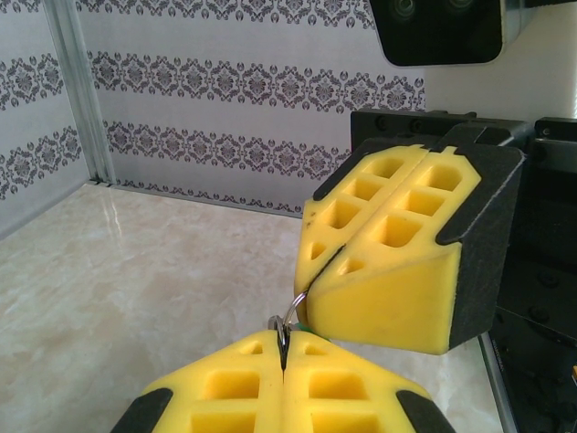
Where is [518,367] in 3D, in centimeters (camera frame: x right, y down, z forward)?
(24.6, 16.2, 38.4)

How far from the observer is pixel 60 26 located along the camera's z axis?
0.628 m

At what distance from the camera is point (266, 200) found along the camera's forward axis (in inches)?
29.49

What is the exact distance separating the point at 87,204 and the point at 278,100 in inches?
15.68

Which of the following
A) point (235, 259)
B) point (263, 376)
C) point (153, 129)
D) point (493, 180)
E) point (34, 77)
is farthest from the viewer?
point (153, 129)

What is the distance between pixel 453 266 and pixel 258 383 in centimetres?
5.2

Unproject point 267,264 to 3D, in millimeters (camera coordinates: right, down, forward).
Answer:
(-31, 71, 536)

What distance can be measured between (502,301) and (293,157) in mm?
575

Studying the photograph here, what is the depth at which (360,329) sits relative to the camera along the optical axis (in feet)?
0.307

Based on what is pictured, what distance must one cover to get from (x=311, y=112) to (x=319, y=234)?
1.847ft

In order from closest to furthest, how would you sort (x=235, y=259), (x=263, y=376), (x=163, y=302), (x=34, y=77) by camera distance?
1. (x=263, y=376)
2. (x=163, y=302)
3. (x=235, y=259)
4. (x=34, y=77)

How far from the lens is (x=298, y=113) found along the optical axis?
640 mm

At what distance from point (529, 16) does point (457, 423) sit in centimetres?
36.7

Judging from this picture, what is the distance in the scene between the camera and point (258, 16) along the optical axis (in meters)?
0.574

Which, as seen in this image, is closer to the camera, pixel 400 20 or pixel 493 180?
pixel 493 180

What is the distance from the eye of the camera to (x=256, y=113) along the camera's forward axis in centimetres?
65.7

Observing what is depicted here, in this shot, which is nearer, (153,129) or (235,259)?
(235,259)

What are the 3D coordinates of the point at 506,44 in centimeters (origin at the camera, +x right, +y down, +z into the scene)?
(6.2, -4.9, 10.3)

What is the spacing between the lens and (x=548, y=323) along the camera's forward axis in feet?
0.405

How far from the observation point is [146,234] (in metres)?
0.585

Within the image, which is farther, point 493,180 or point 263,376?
point 493,180

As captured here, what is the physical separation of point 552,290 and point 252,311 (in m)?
0.373

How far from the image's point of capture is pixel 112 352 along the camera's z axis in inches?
15.47
